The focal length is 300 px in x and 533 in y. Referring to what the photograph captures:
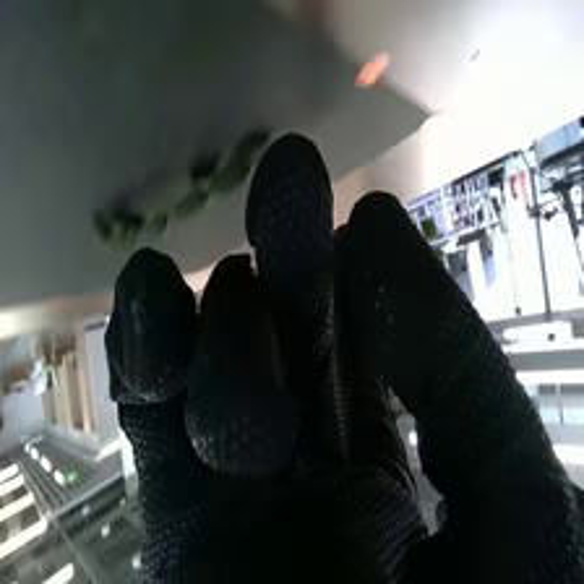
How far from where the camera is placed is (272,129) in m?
0.14

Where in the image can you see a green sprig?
(235, 162)

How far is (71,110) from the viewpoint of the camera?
9.0 cm

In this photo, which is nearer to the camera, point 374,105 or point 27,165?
point 27,165

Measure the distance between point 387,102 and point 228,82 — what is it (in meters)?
0.09

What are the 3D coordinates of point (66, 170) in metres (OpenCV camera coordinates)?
(-0.086, -0.025, 0.110)

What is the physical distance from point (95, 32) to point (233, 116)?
52 mm

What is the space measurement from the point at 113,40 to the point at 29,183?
62 mm

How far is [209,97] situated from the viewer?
4.14 inches

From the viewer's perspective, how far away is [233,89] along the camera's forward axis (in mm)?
106

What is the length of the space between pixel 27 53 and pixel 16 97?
0.046 feet

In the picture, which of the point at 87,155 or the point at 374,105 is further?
the point at 374,105

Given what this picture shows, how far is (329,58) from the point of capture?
0.11 metres

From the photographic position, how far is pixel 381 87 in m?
0.14

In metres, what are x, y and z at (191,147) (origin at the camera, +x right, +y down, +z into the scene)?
(-0.044, -0.034, 0.125)

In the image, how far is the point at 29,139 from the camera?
93 millimetres

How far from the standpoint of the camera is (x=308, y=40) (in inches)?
3.94

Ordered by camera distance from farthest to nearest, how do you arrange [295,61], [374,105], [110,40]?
[374,105]
[295,61]
[110,40]
